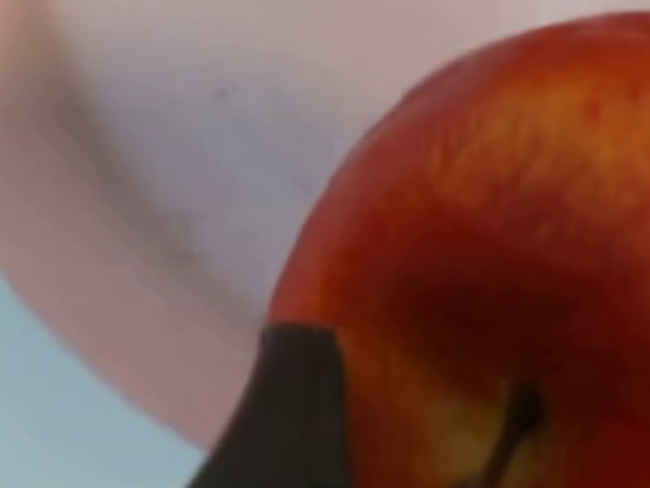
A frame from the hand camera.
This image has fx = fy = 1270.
Of the surface at (372,377) and the surface at (98,210), the one with the larger depth is the surface at (98,210).
Measured from the camera, the farther of the surface at (471,436) and the surface at (243,269) is the surface at (243,269).
In this image, the depth of the surface at (237,178) is roughly 21 cm.
The camera's distance to the surface at (410,58) comes out to 20 cm.
The surface at (169,482) has a depth from the camera of 22 cm.
